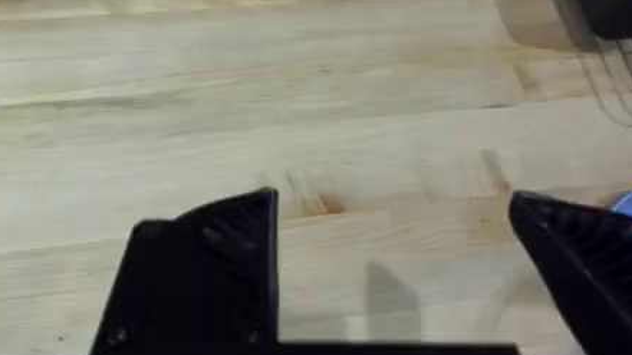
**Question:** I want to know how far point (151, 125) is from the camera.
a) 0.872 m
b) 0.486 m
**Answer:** b

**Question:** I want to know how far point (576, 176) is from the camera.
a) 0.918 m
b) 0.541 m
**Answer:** b

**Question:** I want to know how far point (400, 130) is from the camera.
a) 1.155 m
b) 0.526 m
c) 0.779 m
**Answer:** b

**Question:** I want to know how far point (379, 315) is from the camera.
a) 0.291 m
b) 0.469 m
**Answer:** b

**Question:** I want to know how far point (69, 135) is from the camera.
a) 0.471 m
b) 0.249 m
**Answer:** a

